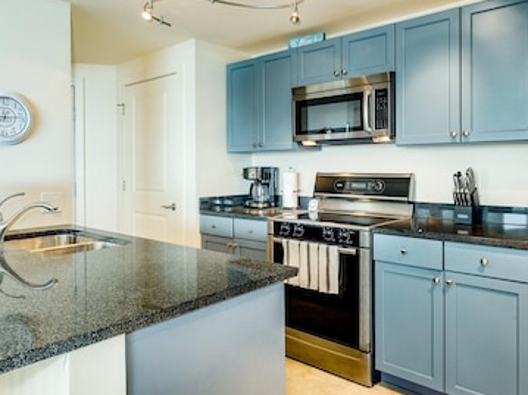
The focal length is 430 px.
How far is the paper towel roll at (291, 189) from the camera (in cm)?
348.4
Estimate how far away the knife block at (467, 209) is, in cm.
263.1
